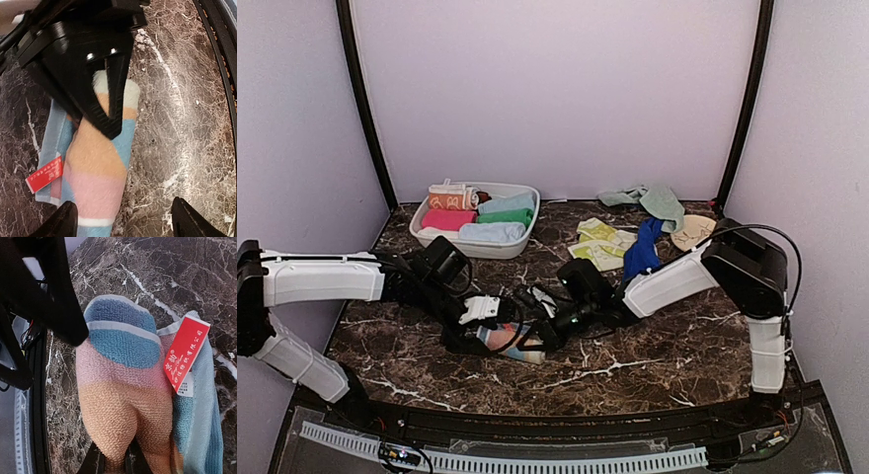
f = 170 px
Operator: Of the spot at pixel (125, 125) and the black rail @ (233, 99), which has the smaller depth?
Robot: the spot at pixel (125, 125)
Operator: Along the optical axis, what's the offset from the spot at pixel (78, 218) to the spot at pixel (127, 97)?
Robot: ~3.6 cm
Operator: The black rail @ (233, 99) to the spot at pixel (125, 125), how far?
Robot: ~14.5 cm
